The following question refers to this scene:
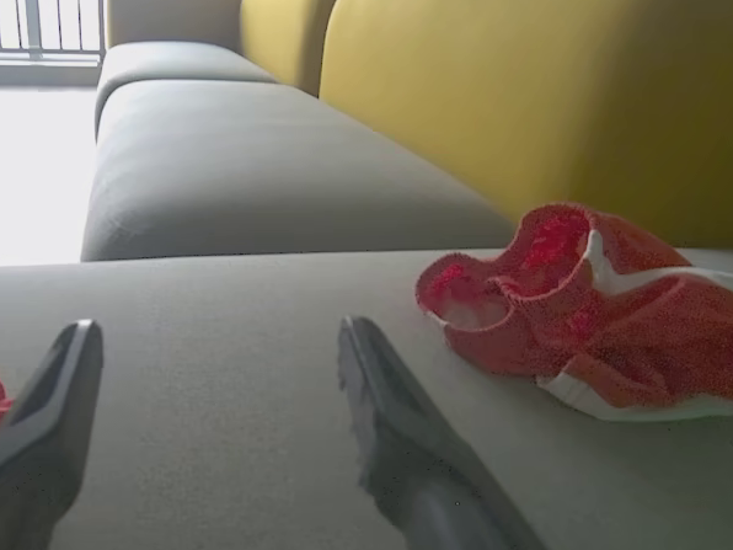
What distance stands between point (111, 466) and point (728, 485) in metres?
0.315

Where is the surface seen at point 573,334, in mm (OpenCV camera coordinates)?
(115, 33, 387)

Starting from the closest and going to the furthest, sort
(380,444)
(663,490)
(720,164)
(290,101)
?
(380,444), (663,490), (720,164), (290,101)

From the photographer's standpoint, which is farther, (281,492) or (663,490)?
(663,490)

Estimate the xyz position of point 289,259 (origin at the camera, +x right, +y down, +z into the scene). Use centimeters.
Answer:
(-6.9, -1.5, 54.1)

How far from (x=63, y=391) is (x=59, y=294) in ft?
1.302

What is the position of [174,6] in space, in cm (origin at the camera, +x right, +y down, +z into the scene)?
(-81.2, -116.7, 243.4)

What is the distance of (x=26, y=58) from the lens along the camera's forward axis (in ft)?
10.303

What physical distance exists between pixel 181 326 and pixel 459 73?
0.749m

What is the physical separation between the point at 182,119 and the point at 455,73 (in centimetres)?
48.0

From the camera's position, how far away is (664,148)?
2.585ft

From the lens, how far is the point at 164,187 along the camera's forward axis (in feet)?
2.408

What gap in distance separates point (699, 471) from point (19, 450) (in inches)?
14.59

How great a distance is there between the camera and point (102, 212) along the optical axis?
71.6 centimetres

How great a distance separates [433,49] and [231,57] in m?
1.138

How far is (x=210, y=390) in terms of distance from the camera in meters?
0.348

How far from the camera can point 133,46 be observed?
2.240m

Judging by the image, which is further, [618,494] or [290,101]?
[290,101]

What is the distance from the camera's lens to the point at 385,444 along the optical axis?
84mm

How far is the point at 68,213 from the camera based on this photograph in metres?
1.501

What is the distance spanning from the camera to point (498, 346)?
404 mm

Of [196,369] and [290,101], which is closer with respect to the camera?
[196,369]

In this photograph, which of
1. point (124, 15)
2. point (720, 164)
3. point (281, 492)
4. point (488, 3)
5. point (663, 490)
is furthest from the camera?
point (124, 15)
